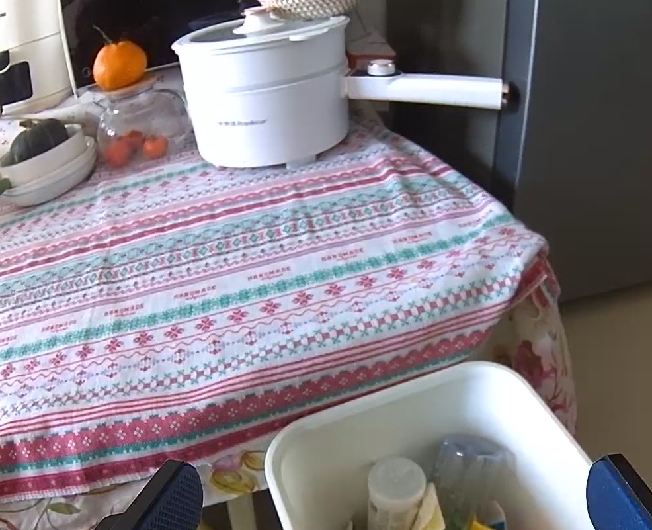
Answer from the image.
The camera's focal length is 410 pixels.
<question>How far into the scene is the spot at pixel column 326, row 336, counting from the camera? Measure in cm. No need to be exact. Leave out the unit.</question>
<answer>35</answer>
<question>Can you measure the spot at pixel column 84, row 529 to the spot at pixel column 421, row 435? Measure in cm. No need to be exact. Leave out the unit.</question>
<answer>31</answer>
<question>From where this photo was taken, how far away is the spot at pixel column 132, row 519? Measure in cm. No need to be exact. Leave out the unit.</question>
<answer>8</answer>
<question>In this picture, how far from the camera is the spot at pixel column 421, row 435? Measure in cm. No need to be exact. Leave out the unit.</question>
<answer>40</answer>
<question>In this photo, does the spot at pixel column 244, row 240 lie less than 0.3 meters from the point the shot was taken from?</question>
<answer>nope</answer>
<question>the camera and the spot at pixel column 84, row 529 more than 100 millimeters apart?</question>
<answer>yep</answer>
